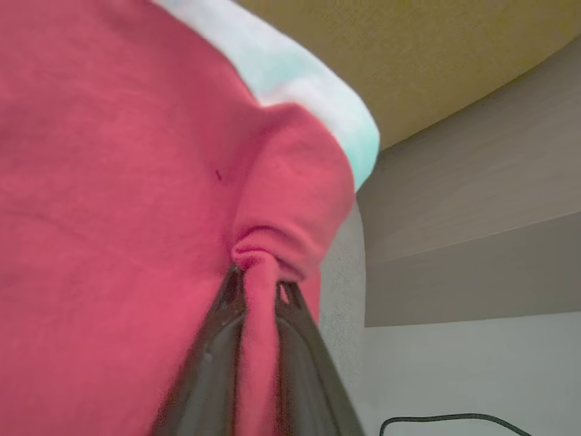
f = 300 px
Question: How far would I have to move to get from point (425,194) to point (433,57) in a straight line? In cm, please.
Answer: 14.4 centimeters

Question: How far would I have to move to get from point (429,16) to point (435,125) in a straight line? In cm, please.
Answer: 15.0 centimeters

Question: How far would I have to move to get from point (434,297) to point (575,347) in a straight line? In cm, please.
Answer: 18.2 centimeters

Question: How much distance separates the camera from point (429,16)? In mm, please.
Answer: 288 millimeters

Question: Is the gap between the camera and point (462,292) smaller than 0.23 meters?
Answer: no

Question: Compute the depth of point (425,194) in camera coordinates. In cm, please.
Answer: 37.8 centimeters

